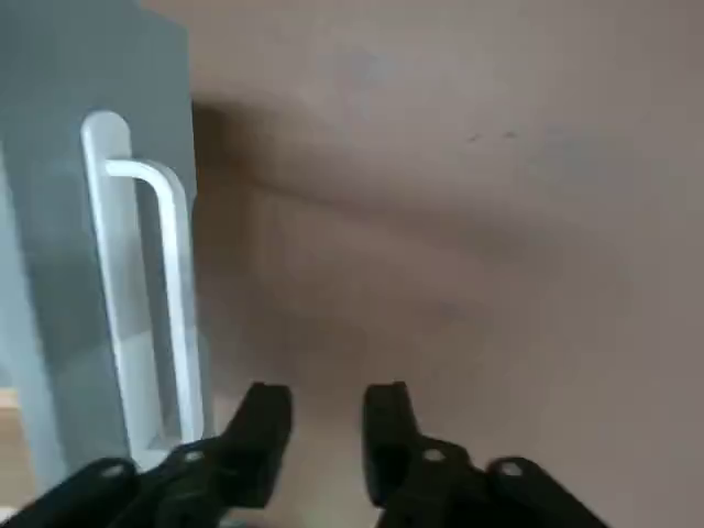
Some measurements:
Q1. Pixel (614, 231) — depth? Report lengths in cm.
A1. About 42.1 cm

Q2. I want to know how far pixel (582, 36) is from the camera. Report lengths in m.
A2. About 0.372 m

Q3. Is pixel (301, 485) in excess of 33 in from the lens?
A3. No

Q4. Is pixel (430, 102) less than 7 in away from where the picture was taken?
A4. No

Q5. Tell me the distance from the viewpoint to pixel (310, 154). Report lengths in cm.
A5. About 43.2 cm

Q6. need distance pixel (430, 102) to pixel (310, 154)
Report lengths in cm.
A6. About 12.7 cm

